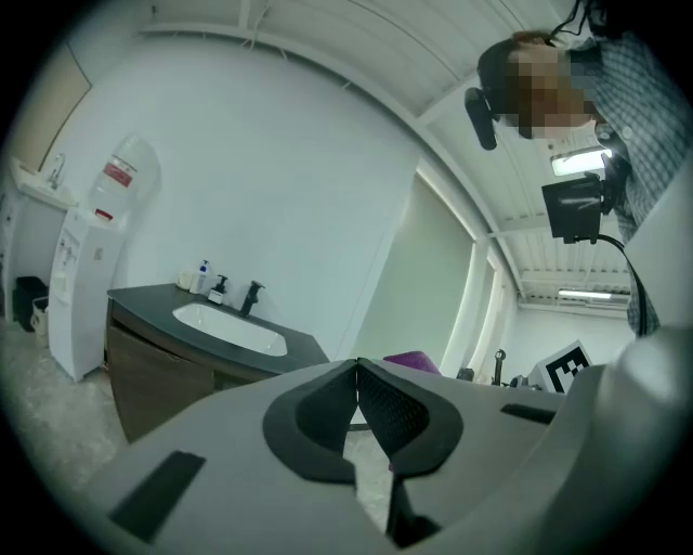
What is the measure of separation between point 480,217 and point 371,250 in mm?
2209

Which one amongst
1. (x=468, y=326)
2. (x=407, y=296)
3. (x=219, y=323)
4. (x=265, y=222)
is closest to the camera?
(x=219, y=323)

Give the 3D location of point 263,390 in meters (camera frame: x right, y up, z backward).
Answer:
(-0.043, -0.055, -0.065)

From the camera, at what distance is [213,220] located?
71.0cm

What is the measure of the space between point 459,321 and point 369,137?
8.550ft

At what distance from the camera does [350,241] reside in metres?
1.092

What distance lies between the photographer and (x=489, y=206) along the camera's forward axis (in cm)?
201.8

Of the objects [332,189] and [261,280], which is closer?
[261,280]

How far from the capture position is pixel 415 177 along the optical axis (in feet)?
5.297

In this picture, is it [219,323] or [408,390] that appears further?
[219,323]

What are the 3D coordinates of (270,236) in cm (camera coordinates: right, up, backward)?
(-46.1, 23.5, -85.7)

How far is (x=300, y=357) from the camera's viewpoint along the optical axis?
607 mm

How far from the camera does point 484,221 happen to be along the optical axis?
2.166 metres

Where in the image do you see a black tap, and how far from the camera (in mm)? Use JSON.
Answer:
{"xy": [251, 295], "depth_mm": 729}

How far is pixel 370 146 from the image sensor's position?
1.145 meters

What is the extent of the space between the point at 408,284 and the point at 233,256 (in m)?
1.458

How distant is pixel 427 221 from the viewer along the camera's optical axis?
170.5cm

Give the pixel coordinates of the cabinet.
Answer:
[162, 369]

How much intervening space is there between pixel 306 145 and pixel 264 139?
0.283 meters
